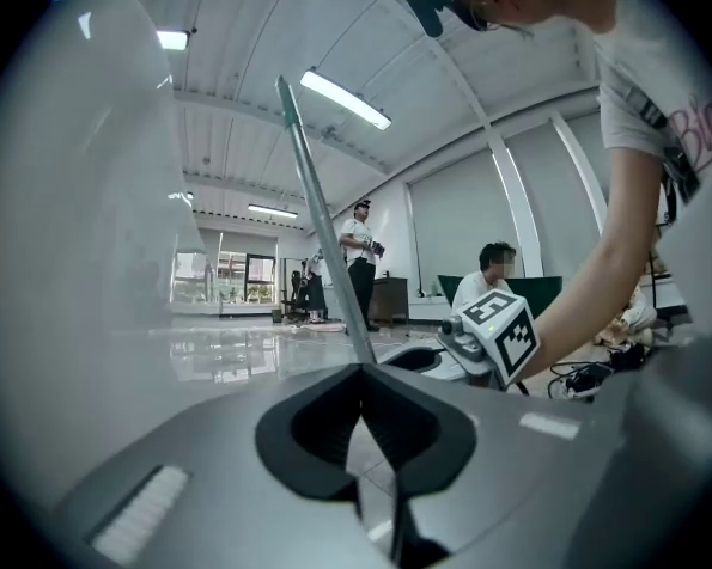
what is distance of the spot at pixel <403, 160> to the camera
A rough figure will do.
Roughly 2.7 meters
Which has the lower depth value, the spot at pixel <498, 226> or the spot at pixel <428, 145>?
The spot at pixel <498, 226>
What is the depth value of the spot at pixel <421, 274>? A rough figure will do.
Roughly 2.9 meters
Give me the range from the camera to the spot at pixel <445, 138>. A rough figure will do.
Roughly 2.0 meters
How far does the spot at pixel <224, 187> lie from the point of view of this shot? A rough figure will do.
Roughly 2.9 meters
Distance between the spot at pixel <403, 160> and the spot at pixel <421, 274> please
A rough figure will do.
Roughly 2.0 meters
Tell me the distance from the viewpoint to the spot at pixel <440, 121>. A rough figure will do.
Roughly 1.9 meters
